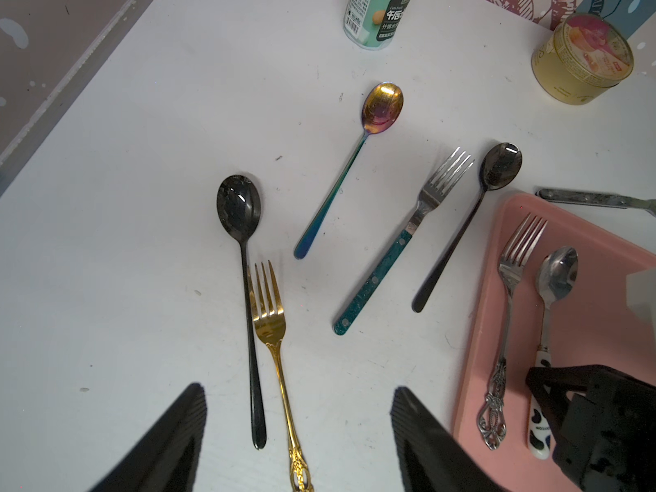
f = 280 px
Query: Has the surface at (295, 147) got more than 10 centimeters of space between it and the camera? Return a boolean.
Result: true
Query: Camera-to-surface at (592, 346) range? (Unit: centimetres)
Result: 30.1
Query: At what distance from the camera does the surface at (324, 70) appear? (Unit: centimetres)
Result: 32.1
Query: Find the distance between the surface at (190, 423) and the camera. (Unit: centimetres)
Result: 8.0
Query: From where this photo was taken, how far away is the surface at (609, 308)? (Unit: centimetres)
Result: 31.8
